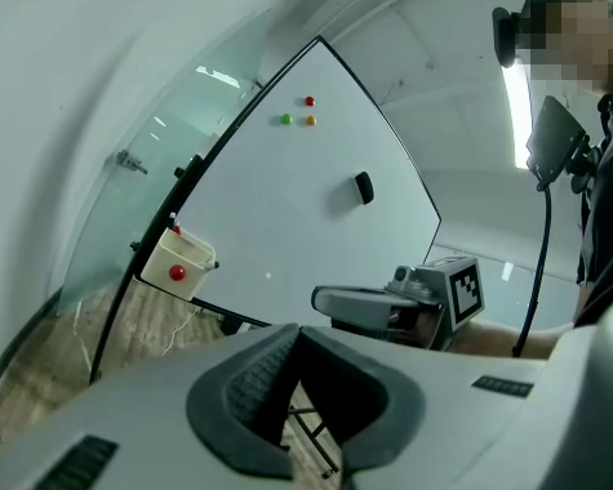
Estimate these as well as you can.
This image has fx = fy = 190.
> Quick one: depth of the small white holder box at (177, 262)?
From where the picture was taken, the small white holder box at (177, 262) is about 32.9 cm away.
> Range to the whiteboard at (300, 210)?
The camera sees the whiteboard at (300, 210) at a depth of 55.9 cm.
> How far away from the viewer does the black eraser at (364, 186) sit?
The black eraser at (364, 186) is at a depth of 62.4 cm.
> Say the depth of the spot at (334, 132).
From the look of it, the spot at (334, 132) is 55.6 cm from the camera.
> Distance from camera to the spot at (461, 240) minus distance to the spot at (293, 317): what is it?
Measured from the camera, the spot at (461, 240) sits behind the spot at (293, 317) by 207.6 cm.
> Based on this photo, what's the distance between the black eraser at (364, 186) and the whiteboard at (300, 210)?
In the real scene, the black eraser at (364, 186) and the whiteboard at (300, 210) are separated by 24.5 cm, point to point.
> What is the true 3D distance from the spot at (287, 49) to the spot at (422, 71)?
A string stretched from the spot at (287, 49) to the spot at (422, 71) would measure 167.5 cm.
